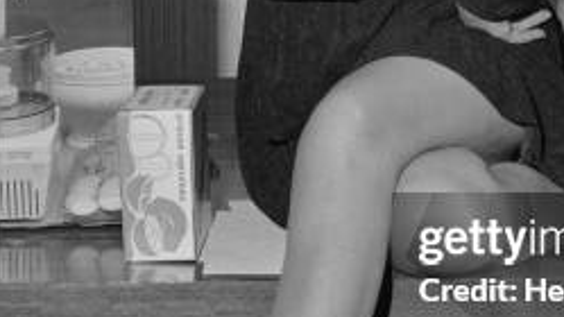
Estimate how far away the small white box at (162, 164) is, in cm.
206.8
